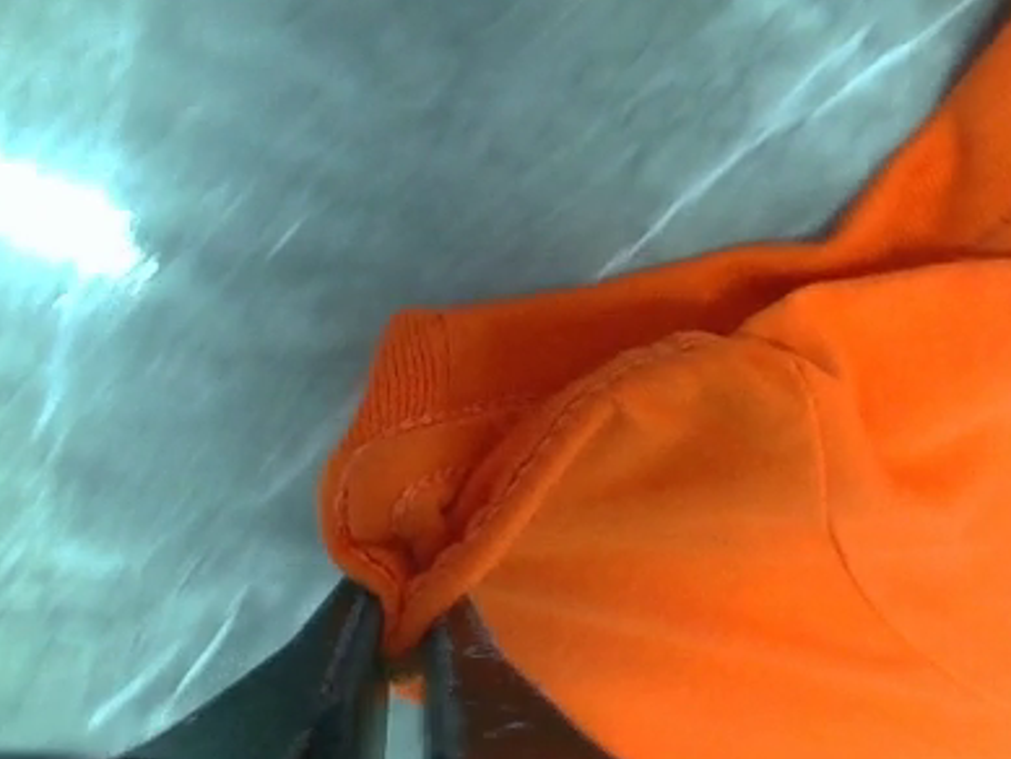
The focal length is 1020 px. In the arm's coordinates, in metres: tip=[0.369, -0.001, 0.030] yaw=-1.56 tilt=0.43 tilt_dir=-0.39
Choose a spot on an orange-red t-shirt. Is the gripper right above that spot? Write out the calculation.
Orange-red t-shirt: pixel (900, 500)
Going straight down, the gripper lands at: (400, 553)
Offset right in the image ≈ 0.082 m
Offset up in the image ≈ 0.003 m
Image right, in the arm's axes = (cos(yaw), sin(yaw)) = (cos(-1.56), sin(-1.56)) = (0.011, -1.000)
Image up, in the arm's axes = (-sin(yaw), cos(yaw)) = (1.000, 0.011)
Move = offset right · image right + offset up · image up = 0.082 · (0.011, -1.000) + 0.003 · (1.000, 0.011) = (0.004, -0.082) m
Target = tip + move = (0.369, -0.001) + (0.004, -0.082) = (0.373, -0.083) m
Length of the move = √(0.004² + (-0.082)²) = 0.082 m
Lined up (within 0.02 m)? 0.082 ≥ 0.02, so no
